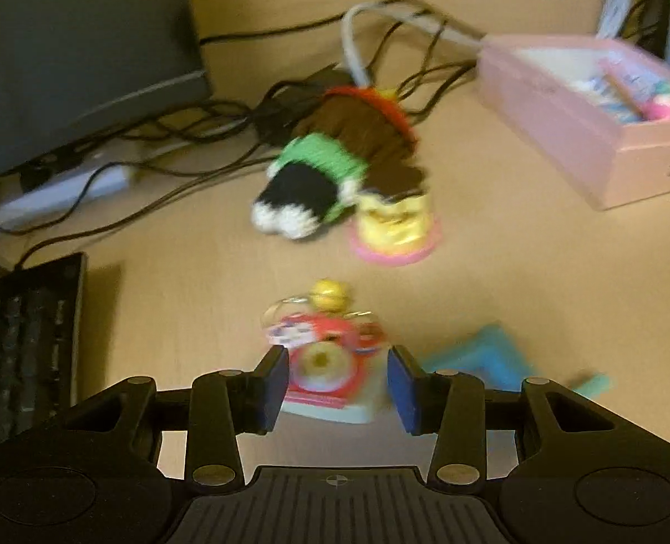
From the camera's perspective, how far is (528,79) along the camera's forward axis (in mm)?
287

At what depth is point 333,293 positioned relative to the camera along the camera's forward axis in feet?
0.687

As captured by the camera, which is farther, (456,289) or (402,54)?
(402,54)

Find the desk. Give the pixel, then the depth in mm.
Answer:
[528, 287], 219 mm

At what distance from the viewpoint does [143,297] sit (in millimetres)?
246

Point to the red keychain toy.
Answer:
[325, 365]

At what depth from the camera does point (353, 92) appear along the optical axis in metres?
0.260

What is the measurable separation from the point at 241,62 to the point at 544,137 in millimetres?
280

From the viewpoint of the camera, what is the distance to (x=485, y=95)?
36.5 cm

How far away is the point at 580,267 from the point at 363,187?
5.59 inches

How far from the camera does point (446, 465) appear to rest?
0.218ft

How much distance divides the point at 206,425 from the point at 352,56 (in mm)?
301

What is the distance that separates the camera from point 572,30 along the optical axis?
0.394m

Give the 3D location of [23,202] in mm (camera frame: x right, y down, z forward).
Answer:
(-296, -64, 312)

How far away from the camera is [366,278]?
0.239 m

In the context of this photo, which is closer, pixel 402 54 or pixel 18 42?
pixel 18 42

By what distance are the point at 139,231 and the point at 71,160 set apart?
12.6cm

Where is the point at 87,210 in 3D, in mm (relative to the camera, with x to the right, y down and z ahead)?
(-220, -53, 323)
